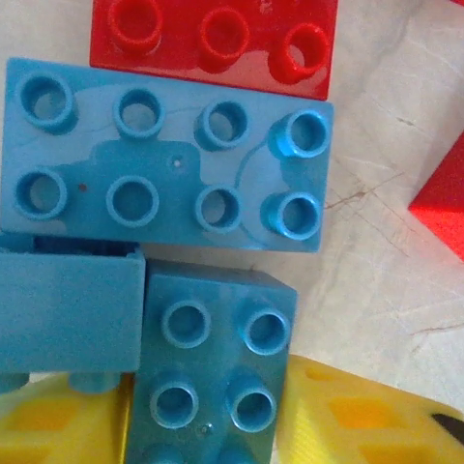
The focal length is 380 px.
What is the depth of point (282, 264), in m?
0.099
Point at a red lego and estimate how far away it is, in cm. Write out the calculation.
Pixel: (268, 45)
Opposite edges: (92, 25), (331, 50)
Size in the image = √((331 - 92)² + (50 - 25)²) = 240 px
Actual size ≈ 4.6 cm
Depth = focal length · actual size / size in the image = 380 · 4.6 / 240 = 7.3 cm
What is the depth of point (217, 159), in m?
0.073
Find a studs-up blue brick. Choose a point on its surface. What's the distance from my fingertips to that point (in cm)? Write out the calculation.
Where the fingertips would meet: pixel (200, 376), depth ≈ 9.3 cm
Studs-up blue brick: pixel (116, 155), depth ≈ 7.0 cm
Forward = object depth - fingertip depth = 7.0 - 9.3 = -2.3 cm
Right of the fingertips ≈ -1.6 cm
Down from the fingertips ≈ -5.0 cm
Distance = √(forward² + right² + down²) = √((-2.3)² + (-1.6)² + (-5.0)²) = 5.7 cm
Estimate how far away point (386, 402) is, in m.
0.067
